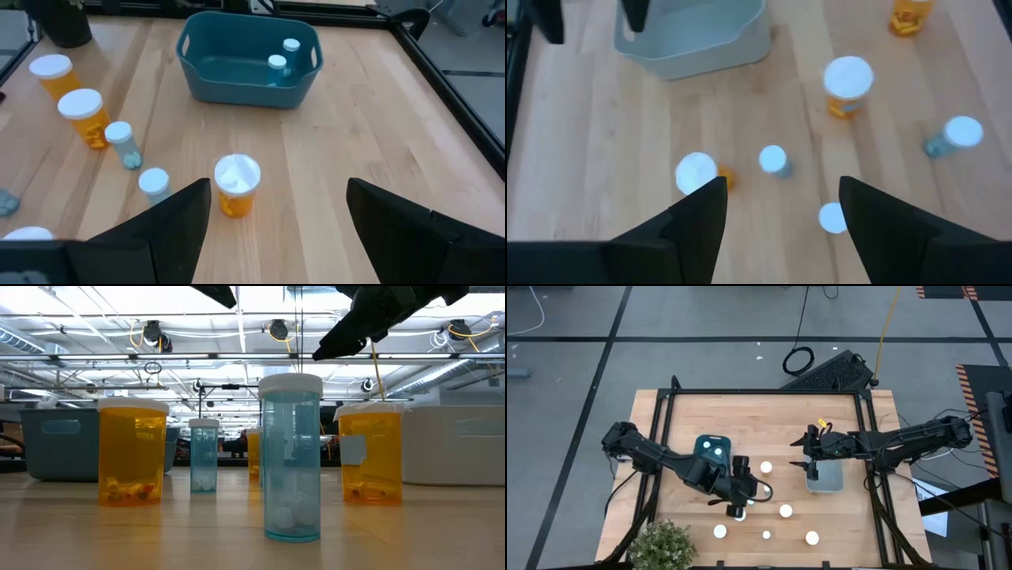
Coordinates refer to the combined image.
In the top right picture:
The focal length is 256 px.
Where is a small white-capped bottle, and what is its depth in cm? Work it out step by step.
Position in the image: (832, 218)
Edge pixels: (827, 204), (835, 233)
Apparent size = sqrt((835 - 827)^2 + (233 - 204)^2) = 30 px
True size: about 2.5 cm
Distance from the camera = focal length * true size / apparent size = 256 * 2.5 / 30 = 21.3 cm
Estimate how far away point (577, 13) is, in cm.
47.1
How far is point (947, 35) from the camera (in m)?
0.297
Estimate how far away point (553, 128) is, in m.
0.411
